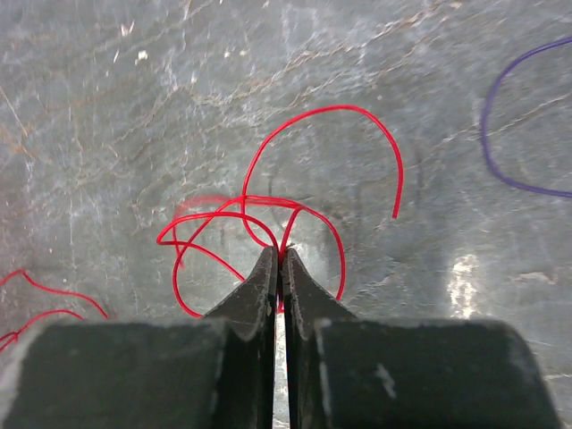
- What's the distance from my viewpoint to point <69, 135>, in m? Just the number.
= 0.249
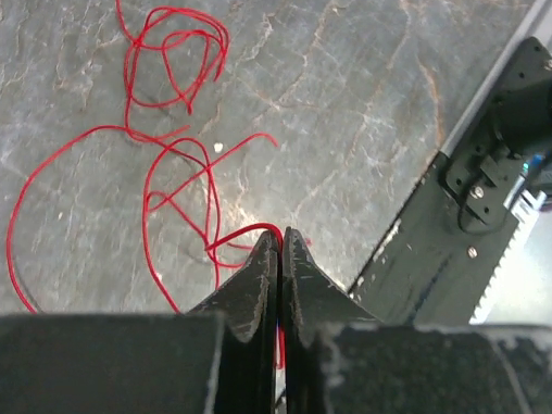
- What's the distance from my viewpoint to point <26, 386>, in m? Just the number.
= 0.032
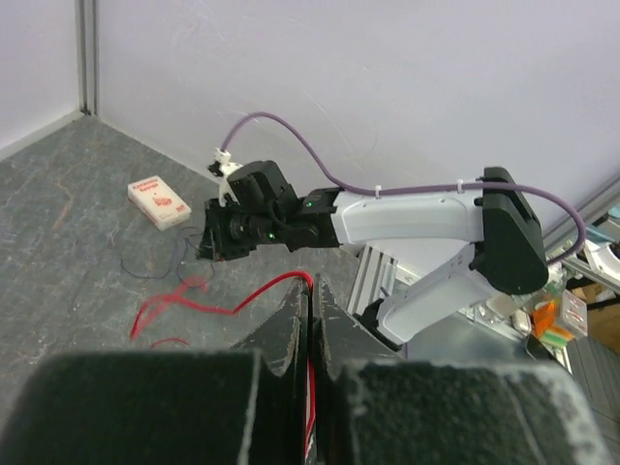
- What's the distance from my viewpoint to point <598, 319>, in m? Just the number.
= 2.254
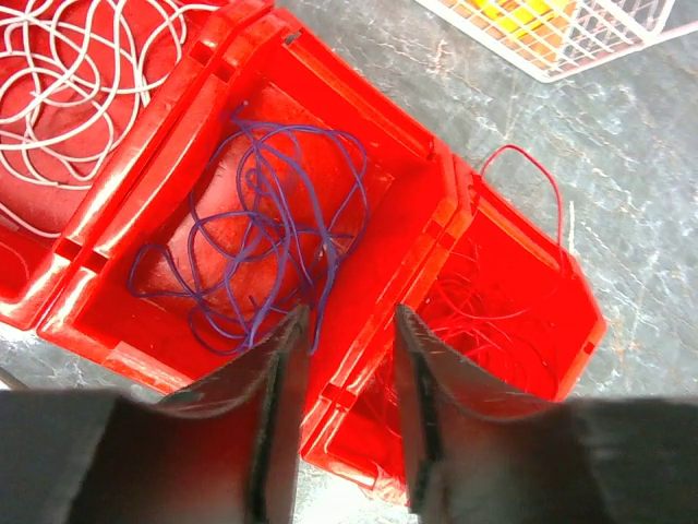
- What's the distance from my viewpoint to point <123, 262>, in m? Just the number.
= 0.180
